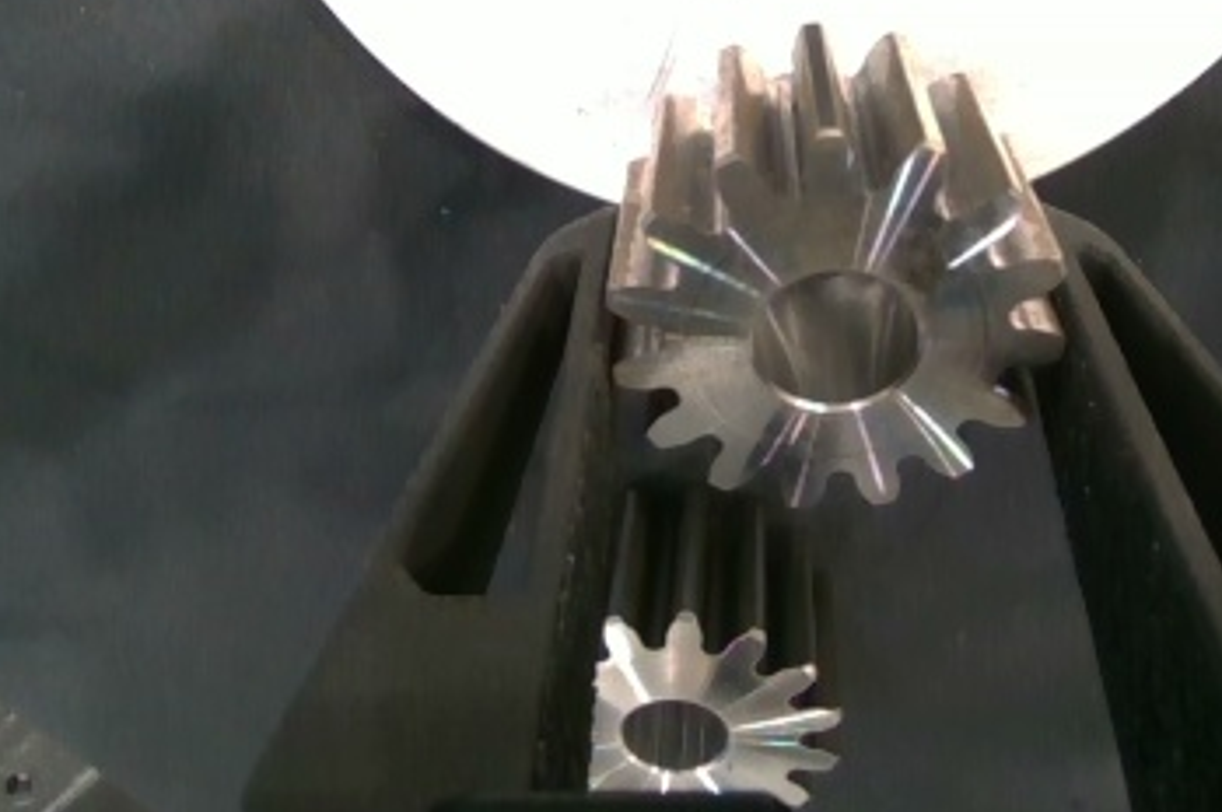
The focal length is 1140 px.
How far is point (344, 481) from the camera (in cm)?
18.5
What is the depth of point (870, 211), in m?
0.099
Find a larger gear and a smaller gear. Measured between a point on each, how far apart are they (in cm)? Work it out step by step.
Larger gear: pixel (831, 250), depth ≈ 9.9 cm
Smaller gear: pixel (702, 719), depth ≈ 16.8 cm
Gap in the image plane ≈ 6.8 cm
Depth gap = 16.8 − 9.9 = 6.9 cm
Straight-line distance = √(gap in the image plane² + depth gap²) = √(6.8² + 6.9²) = 9.7 cm
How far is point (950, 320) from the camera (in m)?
0.101
